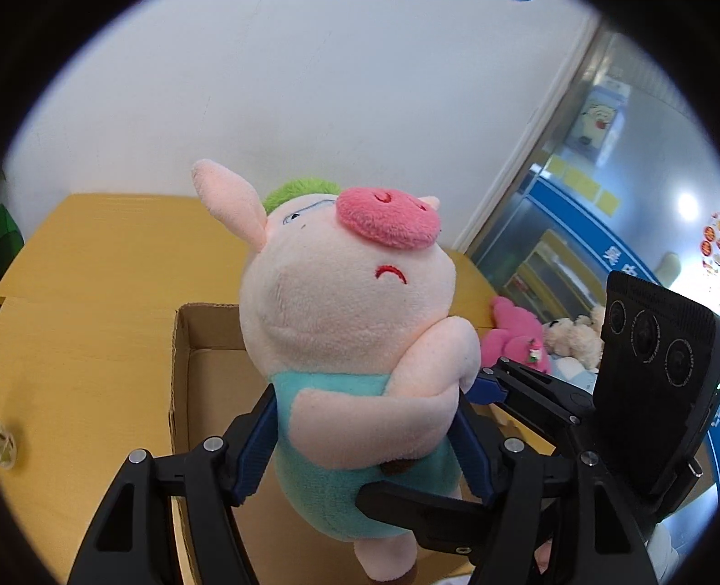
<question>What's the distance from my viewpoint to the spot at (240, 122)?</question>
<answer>20.0 inches.</answer>
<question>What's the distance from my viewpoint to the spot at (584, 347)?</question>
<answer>20.9 inches.</answer>
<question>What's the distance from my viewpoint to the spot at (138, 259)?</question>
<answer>14.3 inches.</answer>
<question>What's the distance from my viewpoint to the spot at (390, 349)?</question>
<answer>3.7 inches.</answer>
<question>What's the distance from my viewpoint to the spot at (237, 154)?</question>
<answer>22.0 inches.</answer>
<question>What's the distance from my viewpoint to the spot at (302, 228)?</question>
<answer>3.9 inches.</answer>
